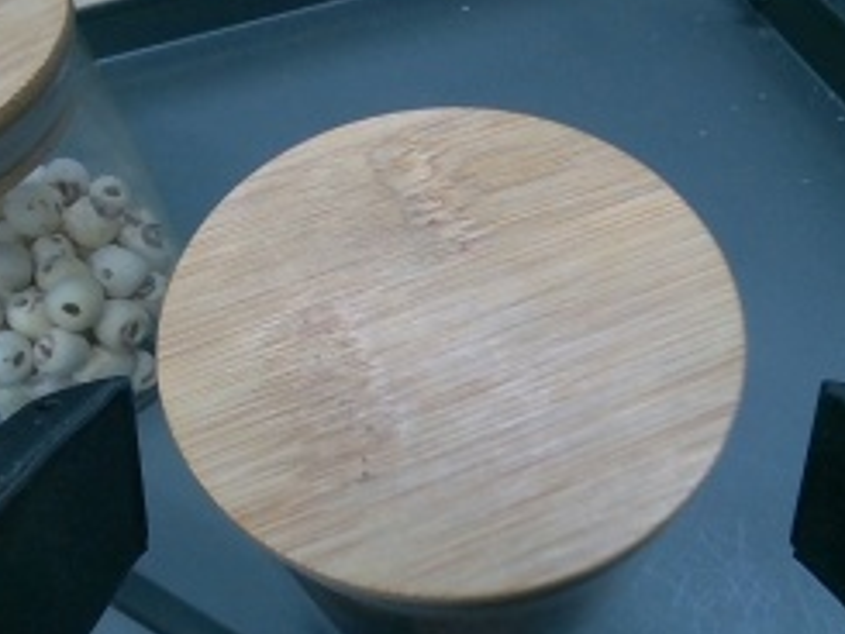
I'm curious how wide the round wooden lid located at 450,339 is. Use cm.
Answer: 6.6
Depth to the round wooden lid located at 450,339, please. Use cm.
Answer: 8.7
